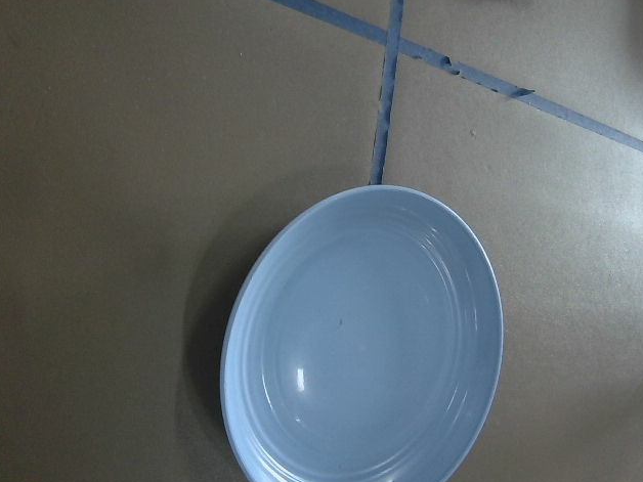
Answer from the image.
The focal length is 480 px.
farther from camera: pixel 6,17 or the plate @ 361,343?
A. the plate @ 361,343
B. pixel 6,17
A
